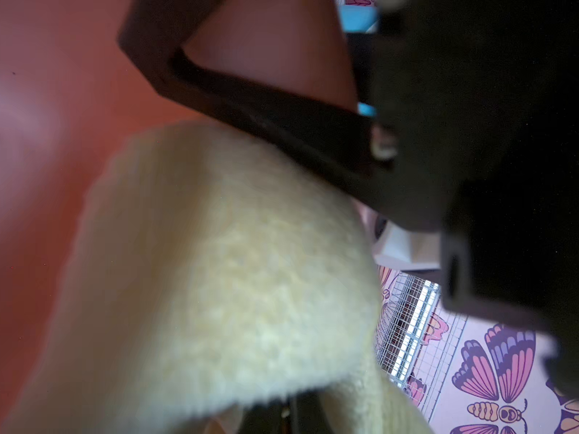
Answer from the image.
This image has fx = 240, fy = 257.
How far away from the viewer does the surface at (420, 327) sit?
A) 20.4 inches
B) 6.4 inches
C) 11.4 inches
A
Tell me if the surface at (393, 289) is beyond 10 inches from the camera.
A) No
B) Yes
B
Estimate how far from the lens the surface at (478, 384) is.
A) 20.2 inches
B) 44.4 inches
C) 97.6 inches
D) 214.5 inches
A
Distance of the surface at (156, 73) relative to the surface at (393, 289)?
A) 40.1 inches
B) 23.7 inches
B
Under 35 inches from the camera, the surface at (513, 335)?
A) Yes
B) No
A
